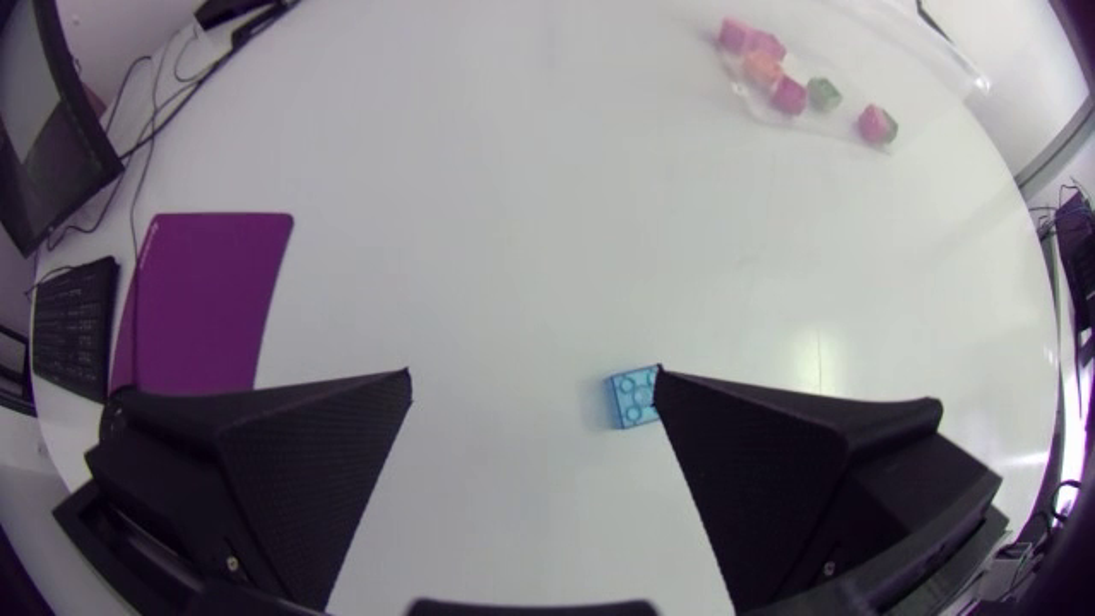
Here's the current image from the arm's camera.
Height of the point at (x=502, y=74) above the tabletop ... 0 inches
